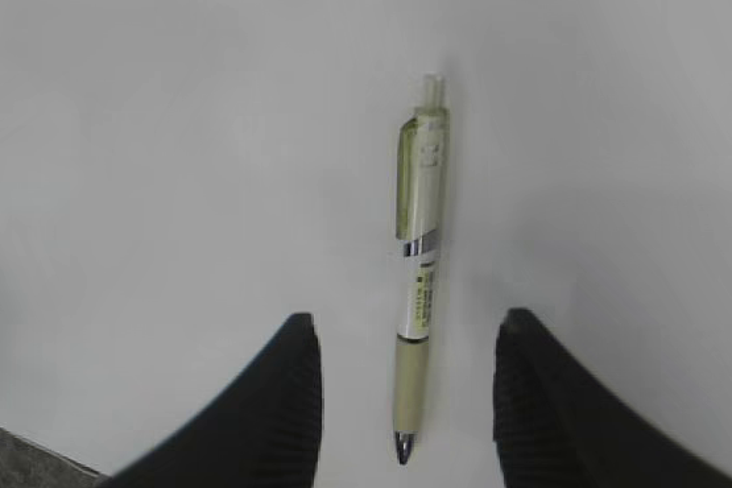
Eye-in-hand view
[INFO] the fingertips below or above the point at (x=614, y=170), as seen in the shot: below
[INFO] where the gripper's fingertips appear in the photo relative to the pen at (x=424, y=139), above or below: below
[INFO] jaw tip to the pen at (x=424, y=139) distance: 0.10 m
